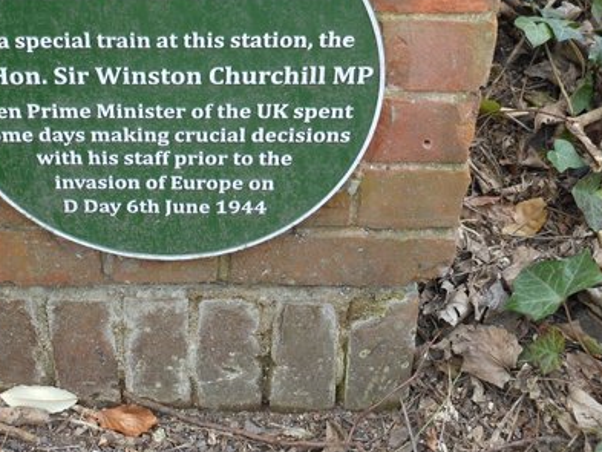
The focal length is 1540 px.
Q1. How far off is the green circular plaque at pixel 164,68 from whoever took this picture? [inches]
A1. Approximately 49.0 inches

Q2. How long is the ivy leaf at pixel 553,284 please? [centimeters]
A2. Approximately 8.9 centimeters

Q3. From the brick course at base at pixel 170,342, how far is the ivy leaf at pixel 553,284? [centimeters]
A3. Approximately 35.4 centimeters

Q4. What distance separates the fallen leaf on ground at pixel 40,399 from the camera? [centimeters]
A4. Approximately 143.4 centimeters

